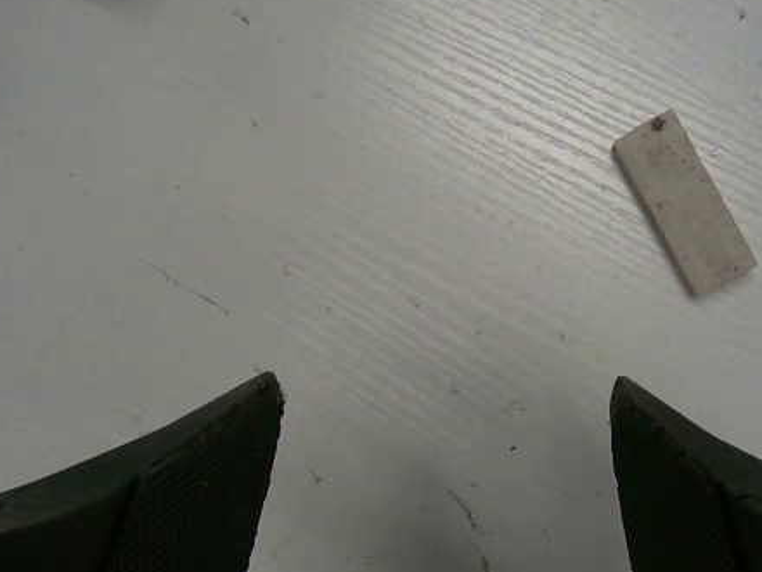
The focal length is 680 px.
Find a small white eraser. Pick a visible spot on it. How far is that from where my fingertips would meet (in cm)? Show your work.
Where the fingertips would meet: pixel (442, 392), depth ≈ 14.9 cm
Small white eraser: pixel (665, 172), depth ≈ 20.4 cm
Forward = object depth - fingertip depth = 20.4 - 14.9 = 5.5 cm
Right of the fingertips ≈ 6.5 cm
Down from the fingertips ≈ -6.0 cm
Total distance = √(forward² + right² + down²) = √(5.5² + 6.5² + (-6.0)²) = 10.4 cm
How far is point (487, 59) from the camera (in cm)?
22.1
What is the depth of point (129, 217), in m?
0.24
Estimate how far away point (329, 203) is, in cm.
23.0
